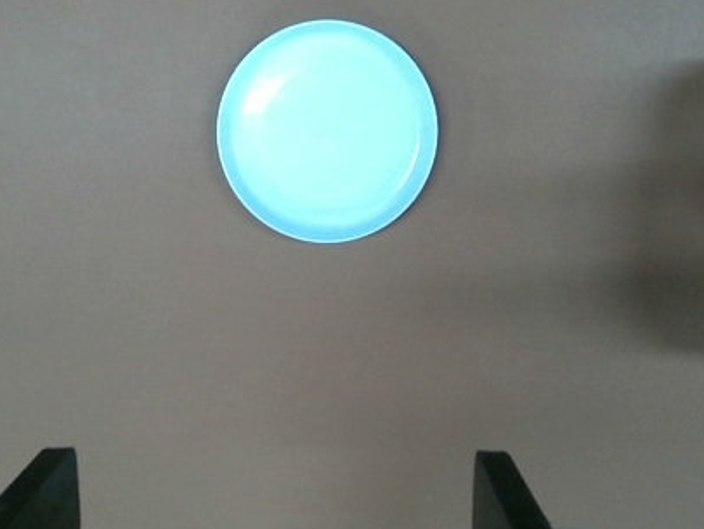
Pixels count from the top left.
Estimate the distance between the camera and the spot at (122, 115). Report lengths in inches.
=> 22.5 in
what depth is the spot at (111, 325) at
Report lengths in inches.
=> 24.0 in
How far is the spot at (155, 96) from me, looking through this camera? Report lengths in inches.
=> 22.4 in
What depth would a depth sensor at the camera report for the spot at (547, 399)? Report lengths in inches.
=> 24.7 in
Estimate how far from the lens the spot at (318, 174) is. Report lengths in inches.
=> 22.8 in
